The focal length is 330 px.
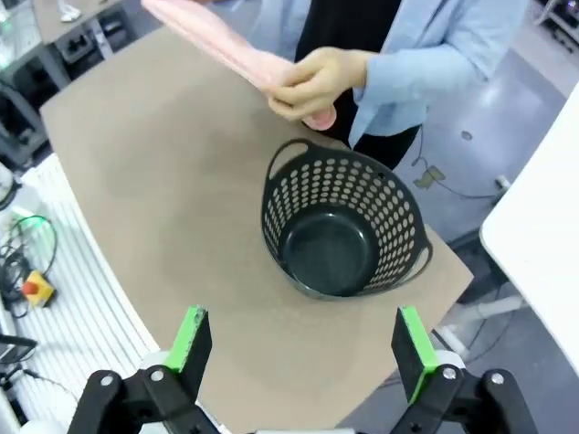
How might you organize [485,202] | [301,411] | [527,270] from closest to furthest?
1. [301,411]
2. [527,270]
3. [485,202]

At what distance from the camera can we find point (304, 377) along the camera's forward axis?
0.57m

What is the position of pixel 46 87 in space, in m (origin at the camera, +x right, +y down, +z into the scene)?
(-1.776, -0.953, 1.814)

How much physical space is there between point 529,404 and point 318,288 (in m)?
1.70

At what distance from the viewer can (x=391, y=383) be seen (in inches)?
54.20

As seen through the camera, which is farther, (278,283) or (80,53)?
(80,53)

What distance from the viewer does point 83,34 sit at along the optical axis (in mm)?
2037

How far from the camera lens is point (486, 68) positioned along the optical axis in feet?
1.58

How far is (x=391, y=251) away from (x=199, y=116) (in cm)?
56.6

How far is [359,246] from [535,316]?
157.6 centimetres

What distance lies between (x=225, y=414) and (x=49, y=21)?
2.12m

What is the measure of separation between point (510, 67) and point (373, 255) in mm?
2778

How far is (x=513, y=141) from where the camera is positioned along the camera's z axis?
191.7 cm

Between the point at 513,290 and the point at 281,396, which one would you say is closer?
the point at 281,396

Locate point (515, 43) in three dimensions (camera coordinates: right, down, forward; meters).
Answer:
(2.288, -1.776, 2.462)

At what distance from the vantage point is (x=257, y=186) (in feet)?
2.37

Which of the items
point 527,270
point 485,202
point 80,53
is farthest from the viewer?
point 80,53

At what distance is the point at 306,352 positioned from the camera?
0.59m

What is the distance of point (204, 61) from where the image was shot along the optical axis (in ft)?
2.87

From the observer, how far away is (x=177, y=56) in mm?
887

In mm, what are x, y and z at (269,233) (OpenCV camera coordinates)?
(-32, 27, 534)

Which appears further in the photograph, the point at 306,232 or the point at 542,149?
the point at 542,149

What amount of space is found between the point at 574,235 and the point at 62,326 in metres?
1.48
